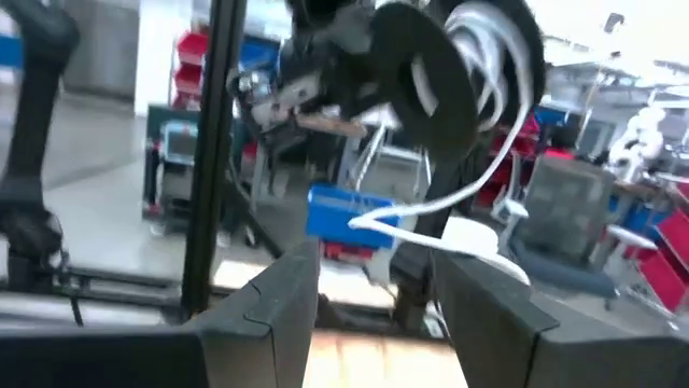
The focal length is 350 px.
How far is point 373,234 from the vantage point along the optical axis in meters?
1.977

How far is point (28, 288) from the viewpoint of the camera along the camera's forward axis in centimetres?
50.6

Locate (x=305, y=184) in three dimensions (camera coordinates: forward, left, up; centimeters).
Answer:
(305.7, 35.9, 9.7)

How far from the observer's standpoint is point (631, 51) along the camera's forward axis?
3.968 m

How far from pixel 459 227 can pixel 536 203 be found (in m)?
0.787

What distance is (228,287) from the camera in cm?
60.4

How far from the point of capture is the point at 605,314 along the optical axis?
8.423ft

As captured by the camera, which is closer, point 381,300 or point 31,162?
point 31,162

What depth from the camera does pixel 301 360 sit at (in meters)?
0.085

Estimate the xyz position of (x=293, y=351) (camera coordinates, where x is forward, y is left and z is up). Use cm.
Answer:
(7.4, 1.1, -3.3)

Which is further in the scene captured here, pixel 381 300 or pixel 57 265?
pixel 381 300

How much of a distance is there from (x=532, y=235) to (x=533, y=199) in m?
0.234

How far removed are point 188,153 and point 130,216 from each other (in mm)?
793

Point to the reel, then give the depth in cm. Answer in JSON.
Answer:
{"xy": [432, 74], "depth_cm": 13.6}

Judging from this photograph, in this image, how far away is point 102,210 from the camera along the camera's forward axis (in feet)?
8.147

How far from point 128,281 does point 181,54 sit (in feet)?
11.881

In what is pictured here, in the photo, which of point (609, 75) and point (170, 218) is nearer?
point (170, 218)

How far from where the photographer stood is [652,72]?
4.074m
